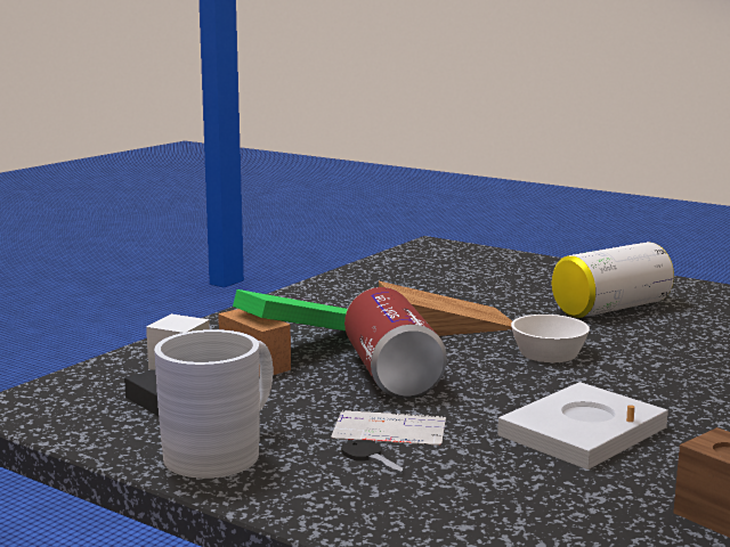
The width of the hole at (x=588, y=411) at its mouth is 0.042 m.
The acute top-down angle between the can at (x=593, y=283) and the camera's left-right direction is 32 degrees.
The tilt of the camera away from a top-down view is 74 degrees.
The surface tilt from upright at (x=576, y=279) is 0 degrees.
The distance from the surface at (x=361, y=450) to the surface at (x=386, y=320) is 0.146 m.
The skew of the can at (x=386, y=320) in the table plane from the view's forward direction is 12 degrees.
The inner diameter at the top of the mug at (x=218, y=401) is 0.066 m.
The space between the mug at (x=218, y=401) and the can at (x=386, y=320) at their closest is 0.093 m.
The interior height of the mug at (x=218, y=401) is 0.079 m.
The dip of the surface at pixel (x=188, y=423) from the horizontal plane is 89 degrees.
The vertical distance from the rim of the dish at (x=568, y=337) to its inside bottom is 0.025 m.
